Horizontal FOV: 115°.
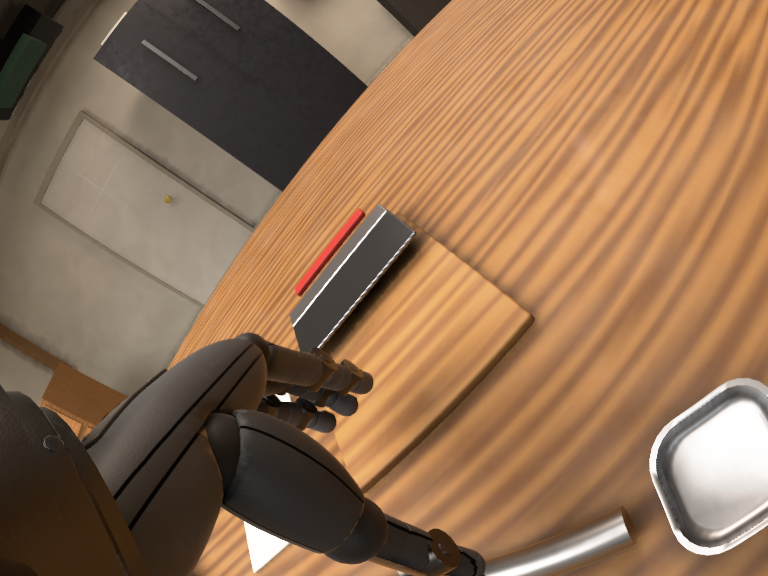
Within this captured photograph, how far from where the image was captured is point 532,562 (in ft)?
0.35

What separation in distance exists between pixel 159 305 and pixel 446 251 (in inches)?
159.76

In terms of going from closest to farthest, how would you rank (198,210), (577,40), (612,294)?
(612,294) → (577,40) → (198,210)

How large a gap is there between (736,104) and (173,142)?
12.400 feet

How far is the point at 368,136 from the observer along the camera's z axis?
522 mm

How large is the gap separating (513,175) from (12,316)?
16.133 feet

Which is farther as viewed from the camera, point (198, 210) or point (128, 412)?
point (198, 210)

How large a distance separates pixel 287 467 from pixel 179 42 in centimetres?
281.9

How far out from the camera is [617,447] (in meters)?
0.12

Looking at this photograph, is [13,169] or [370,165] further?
[13,169]

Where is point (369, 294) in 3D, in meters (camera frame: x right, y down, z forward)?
(-0.011, 0.005, 0.293)

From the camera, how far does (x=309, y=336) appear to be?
29.7 centimetres

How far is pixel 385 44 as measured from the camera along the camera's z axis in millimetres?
3343

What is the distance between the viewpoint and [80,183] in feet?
8.80

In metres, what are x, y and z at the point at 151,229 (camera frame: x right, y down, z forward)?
(-2.202, -0.554, 3.150)

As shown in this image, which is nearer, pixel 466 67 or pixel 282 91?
pixel 466 67

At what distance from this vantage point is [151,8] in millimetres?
1730

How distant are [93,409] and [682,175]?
337.7 centimetres

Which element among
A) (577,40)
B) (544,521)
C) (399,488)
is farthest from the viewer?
(577,40)

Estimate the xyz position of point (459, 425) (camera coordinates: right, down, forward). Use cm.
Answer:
(3.9, 7.0, 18.5)

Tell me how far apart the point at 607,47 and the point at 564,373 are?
272mm

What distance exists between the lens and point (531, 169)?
0.789ft

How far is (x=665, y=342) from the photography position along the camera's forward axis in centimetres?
12.8
